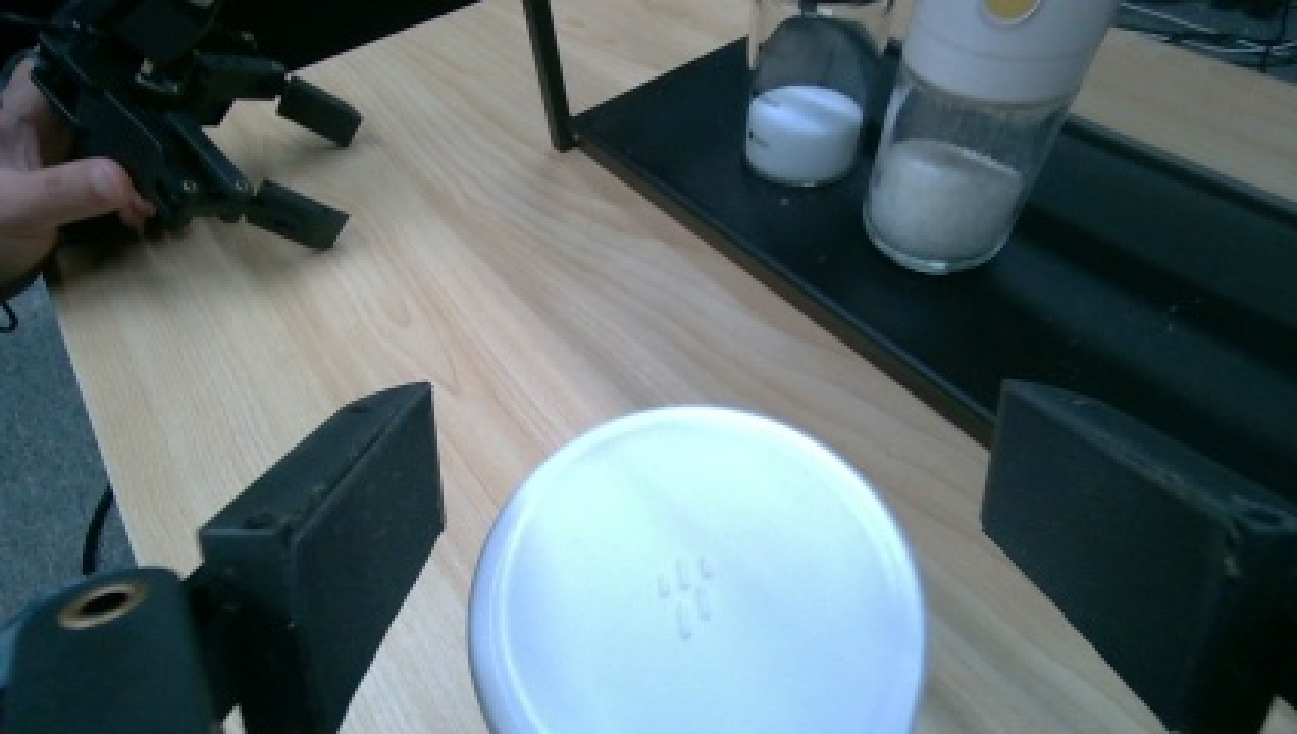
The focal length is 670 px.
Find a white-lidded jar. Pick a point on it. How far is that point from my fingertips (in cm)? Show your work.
Where the fingertips would meet: pixel (699, 418), depth ≈ 11.2 cm
White-lidded jar: pixel (998, 53), depth ≈ 20.1 cm
Ahead = object depth - fingertip depth = 20.1 - 11.2 = 8.9 cm
Right of the fingertips ≈ 9.9 cm
Down from the fingertips ≈ -10.5 cm
Straight-line distance = √(ahead² + right² + down²) = √(8.9² + 9.9² + (-10.5)²) = 17.0 cm
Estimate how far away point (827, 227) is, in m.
0.302
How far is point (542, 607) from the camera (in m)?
0.087
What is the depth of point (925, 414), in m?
0.253
